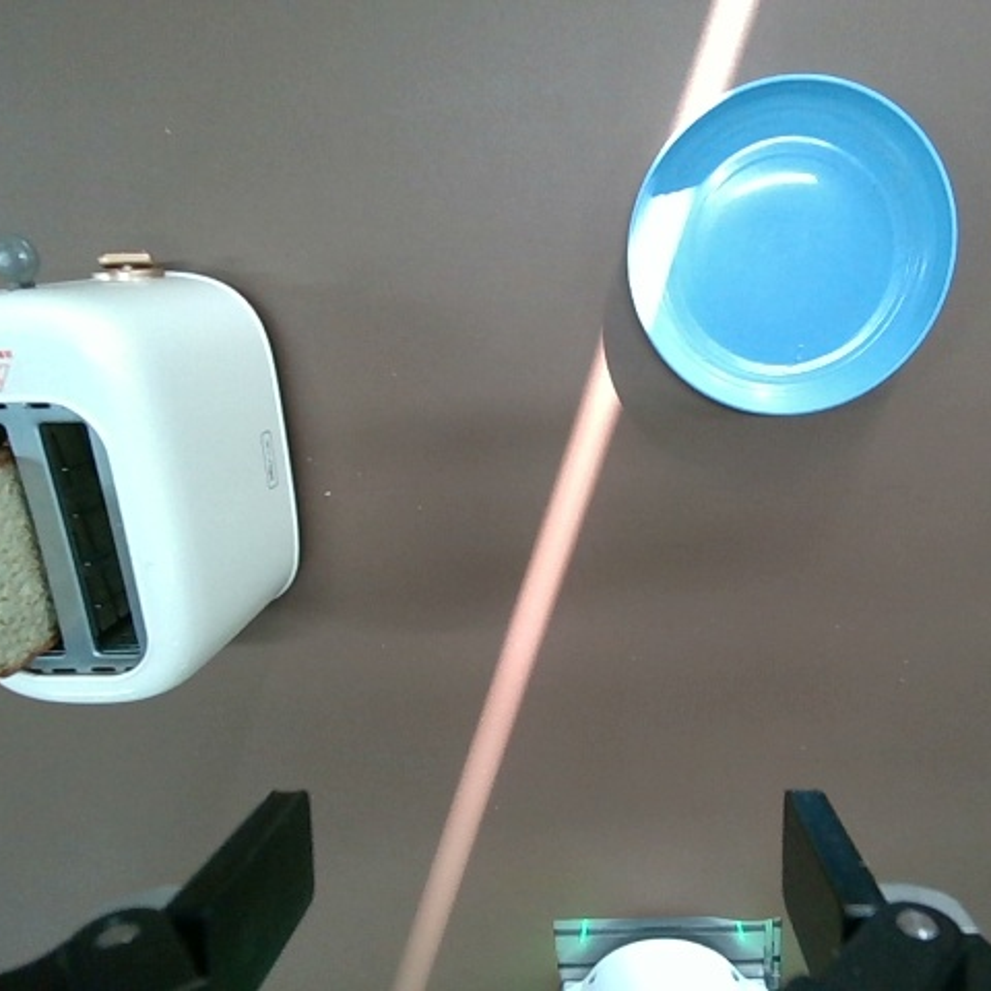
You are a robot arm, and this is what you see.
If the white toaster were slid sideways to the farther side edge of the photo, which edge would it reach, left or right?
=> Right.
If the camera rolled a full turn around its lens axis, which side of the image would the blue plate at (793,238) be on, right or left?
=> Right.
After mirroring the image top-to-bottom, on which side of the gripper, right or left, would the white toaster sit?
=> Left.
